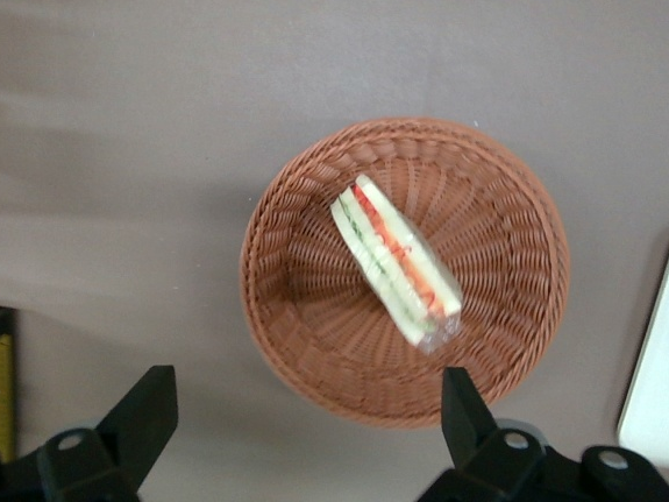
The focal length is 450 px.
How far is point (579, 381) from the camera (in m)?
0.476
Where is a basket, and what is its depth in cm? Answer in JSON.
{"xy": [310, 329], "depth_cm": 45.9}
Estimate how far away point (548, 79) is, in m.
0.412
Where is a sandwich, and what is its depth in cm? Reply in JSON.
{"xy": [392, 263], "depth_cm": 35.2}
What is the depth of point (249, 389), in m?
0.493
